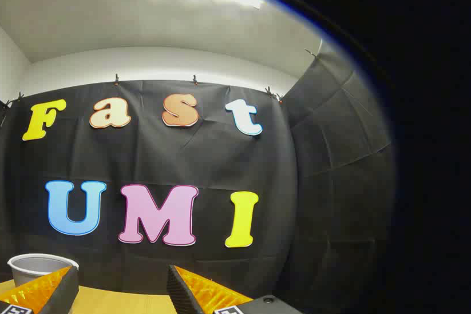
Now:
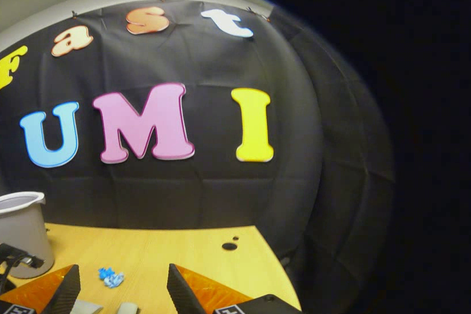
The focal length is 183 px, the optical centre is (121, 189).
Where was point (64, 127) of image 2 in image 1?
[90, 204]
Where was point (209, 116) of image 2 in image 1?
[210, 213]
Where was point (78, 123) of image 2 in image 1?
[103, 202]
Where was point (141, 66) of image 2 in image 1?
[167, 162]
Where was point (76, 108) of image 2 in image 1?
[103, 189]
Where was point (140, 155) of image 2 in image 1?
[153, 240]
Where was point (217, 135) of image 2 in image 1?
[213, 228]
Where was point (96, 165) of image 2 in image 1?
[112, 240]
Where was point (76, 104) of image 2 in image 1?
[104, 185]
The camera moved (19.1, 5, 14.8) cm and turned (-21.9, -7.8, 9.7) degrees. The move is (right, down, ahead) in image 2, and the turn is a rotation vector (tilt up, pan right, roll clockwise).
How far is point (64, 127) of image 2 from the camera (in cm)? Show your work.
Match in image 1: (90, 204)
Lens distortion: too large to triangulate
Estimated depth ≈ 68.6 cm
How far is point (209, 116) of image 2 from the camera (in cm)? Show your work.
Match in image 1: (210, 213)
Lens distortion: too large to triangulate
Estimated depth ≈ 50.3 cm
